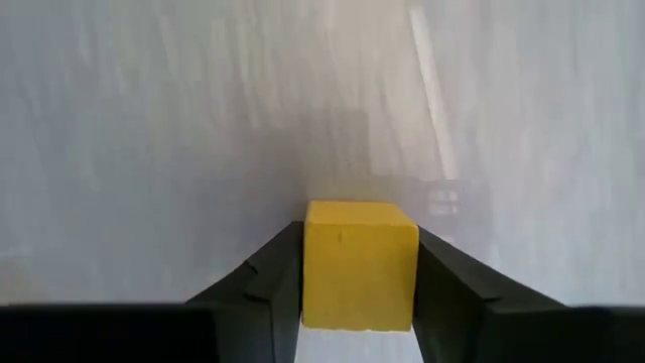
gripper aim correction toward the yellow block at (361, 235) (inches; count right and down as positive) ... +0.0, -0.5
